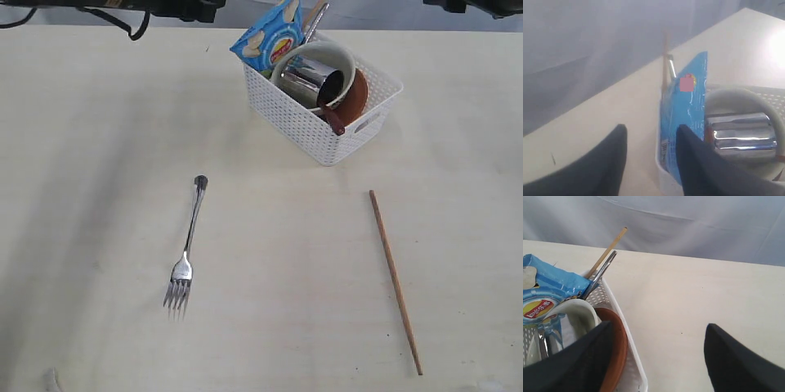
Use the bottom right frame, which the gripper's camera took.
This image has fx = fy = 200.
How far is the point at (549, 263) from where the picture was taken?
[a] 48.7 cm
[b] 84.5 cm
a
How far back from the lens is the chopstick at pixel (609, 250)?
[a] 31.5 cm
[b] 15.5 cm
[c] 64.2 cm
a
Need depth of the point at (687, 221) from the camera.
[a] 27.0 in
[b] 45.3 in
a
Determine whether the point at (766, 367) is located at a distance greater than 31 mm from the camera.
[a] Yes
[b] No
a
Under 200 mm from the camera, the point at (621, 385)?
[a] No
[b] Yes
a
